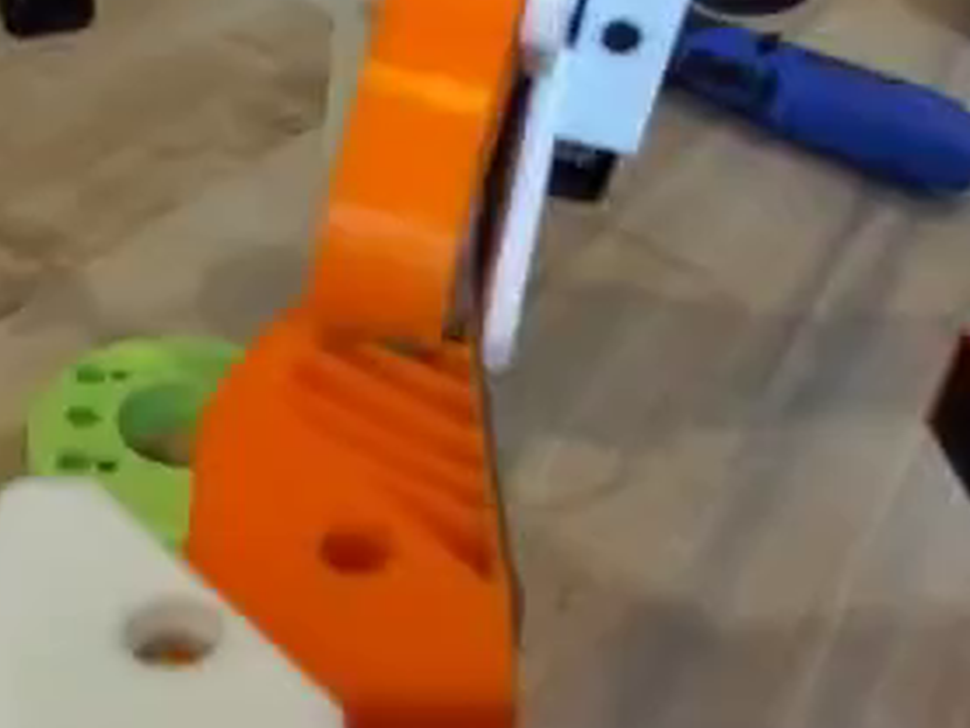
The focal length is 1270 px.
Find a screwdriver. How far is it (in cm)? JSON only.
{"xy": [873, 120], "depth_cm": 60.9}
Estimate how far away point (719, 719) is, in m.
0.352
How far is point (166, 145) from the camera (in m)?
0.555
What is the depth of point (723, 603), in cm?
38.7
